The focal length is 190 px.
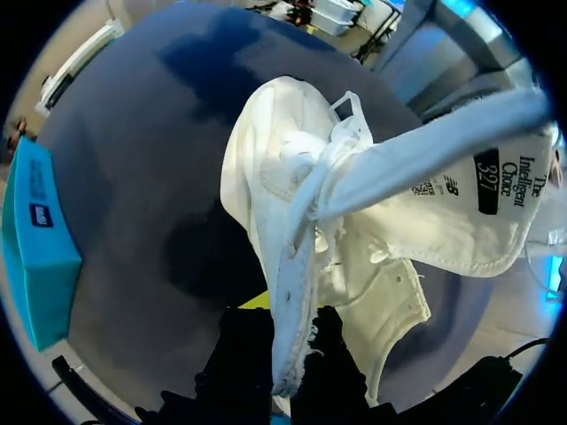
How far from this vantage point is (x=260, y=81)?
237mm

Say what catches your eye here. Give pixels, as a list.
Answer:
- shoe [267, 177]

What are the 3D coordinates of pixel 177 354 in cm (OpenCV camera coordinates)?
(-15.3, 20.2, 18.8)

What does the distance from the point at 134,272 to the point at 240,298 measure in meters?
0.156

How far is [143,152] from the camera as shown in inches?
8.05

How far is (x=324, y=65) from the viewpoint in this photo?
259 mm

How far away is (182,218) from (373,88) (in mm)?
395

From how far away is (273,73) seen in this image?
24.2cm

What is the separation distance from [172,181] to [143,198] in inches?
2.01

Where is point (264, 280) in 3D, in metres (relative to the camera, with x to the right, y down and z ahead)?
(-0.021, 0.076, 0.215)

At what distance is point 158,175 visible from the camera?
0.206 metres

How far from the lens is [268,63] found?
24.4 centimetres

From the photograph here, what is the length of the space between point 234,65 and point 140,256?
13.03 inches

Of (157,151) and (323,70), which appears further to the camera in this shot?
(323,70)

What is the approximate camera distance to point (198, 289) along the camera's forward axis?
203 millimetres

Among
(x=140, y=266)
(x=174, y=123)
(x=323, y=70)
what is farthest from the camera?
(x=323, y=70)

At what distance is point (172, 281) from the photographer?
0.199m

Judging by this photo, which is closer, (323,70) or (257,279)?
(257,279)
